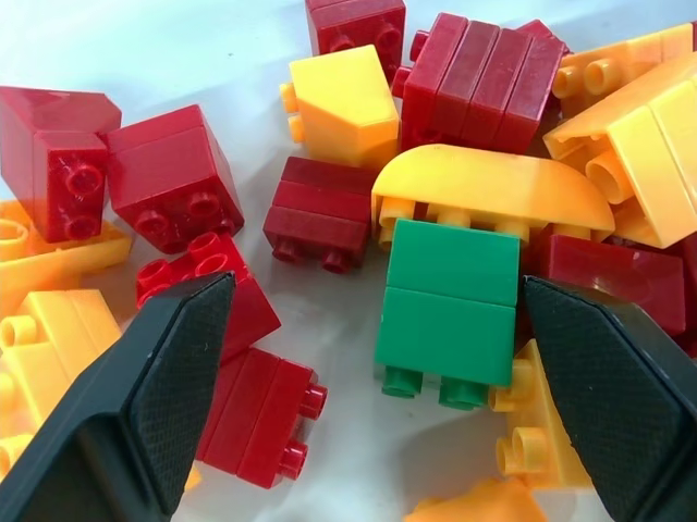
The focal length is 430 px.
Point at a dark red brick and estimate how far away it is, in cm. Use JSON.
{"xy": [323, 212], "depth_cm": 12.1}
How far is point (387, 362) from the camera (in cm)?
9.7
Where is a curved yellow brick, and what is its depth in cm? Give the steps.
Position in the image: (488, 191)
Opposite edges: (371, 195), (601, 195)
Span in pixels = 601 - 371 = 230 px
True span ≈ 5.6 cm
Depth = focal length × true span / span in pixels = 430 × 5.6 / 230 = 10.5 cm
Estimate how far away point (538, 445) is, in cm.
8.8
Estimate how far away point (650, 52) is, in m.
0.11
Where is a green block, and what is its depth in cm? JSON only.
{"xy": [449, 302], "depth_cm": 10.0}
